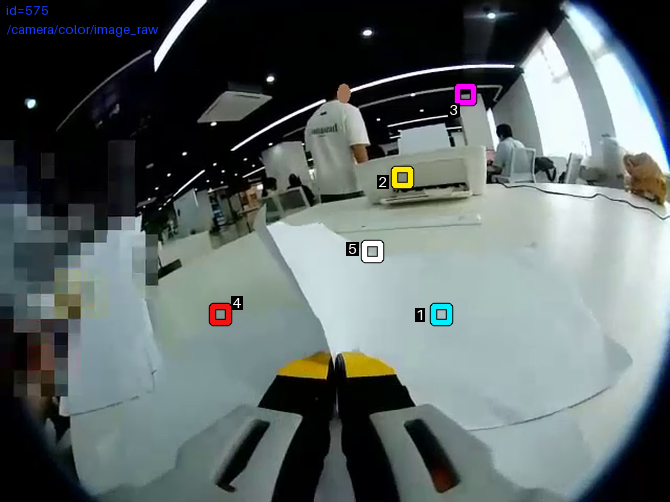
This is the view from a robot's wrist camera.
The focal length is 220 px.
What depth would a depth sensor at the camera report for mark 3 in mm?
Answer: 3634 millimetres.
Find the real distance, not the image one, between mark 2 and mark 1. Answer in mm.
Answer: 585 millimetres.
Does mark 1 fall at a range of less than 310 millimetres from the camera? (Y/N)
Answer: Y.
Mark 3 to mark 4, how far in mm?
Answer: 6209 millimetres.
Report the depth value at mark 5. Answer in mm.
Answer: 310 millimetres.
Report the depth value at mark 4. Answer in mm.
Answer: 231 millimetres.
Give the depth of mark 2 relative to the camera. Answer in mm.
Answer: 641 millimetres.
